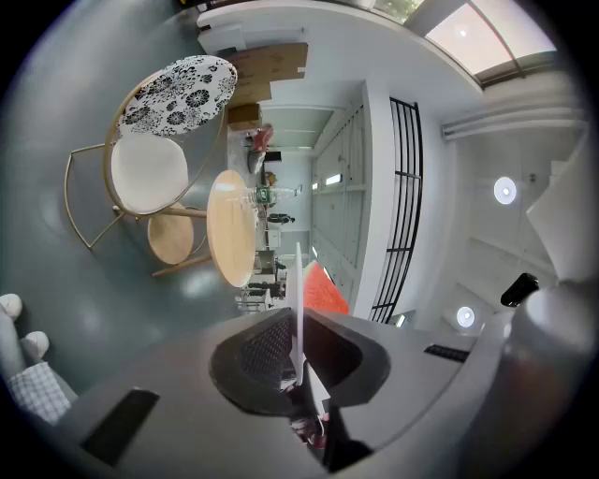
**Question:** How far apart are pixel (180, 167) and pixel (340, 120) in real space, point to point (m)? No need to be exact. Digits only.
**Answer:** 4.12

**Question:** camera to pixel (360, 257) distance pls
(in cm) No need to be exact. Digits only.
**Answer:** 251

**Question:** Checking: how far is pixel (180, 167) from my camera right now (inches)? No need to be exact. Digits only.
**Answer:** 19

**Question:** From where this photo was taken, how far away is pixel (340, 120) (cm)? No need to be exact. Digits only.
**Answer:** 299

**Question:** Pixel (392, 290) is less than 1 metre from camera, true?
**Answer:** No.

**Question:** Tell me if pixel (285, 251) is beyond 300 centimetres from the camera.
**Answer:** Yes.

